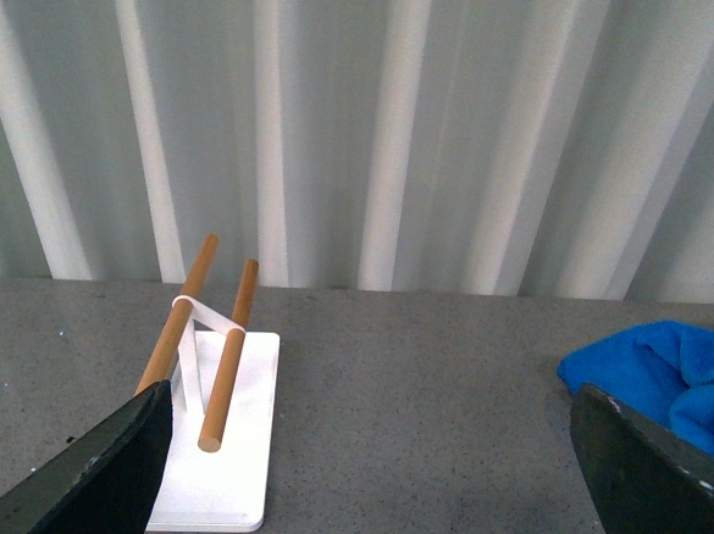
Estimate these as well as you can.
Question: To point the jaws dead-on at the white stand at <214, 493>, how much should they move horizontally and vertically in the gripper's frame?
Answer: left: 4 inches, down: 10 inches

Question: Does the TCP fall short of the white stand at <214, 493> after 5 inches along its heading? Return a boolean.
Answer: true

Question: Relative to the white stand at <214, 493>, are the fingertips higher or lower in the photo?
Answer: higher

